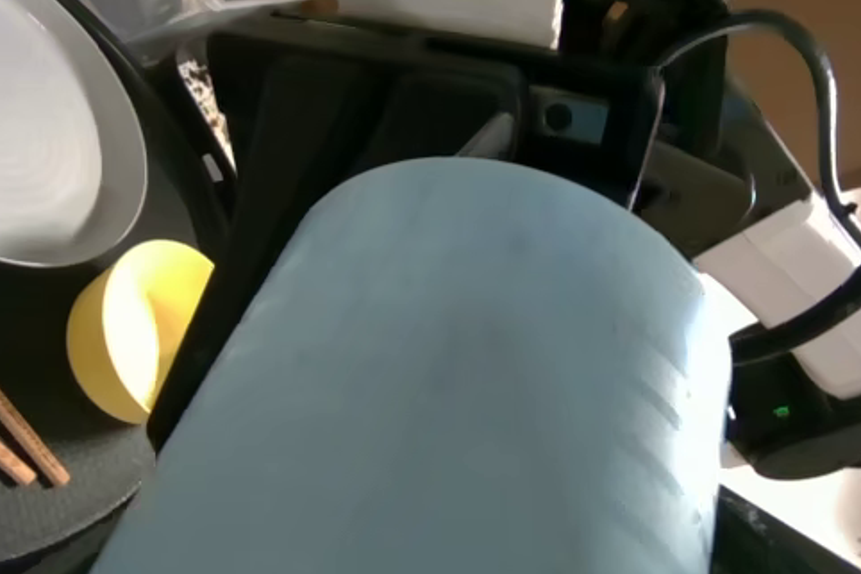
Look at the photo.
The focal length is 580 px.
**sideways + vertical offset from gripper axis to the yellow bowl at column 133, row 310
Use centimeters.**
left 20.4 cm and down 9.9 cm

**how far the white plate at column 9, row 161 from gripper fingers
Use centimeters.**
35.9 cm

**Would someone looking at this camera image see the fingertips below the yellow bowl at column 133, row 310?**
yes

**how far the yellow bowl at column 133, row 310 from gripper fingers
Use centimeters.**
35.2 cm

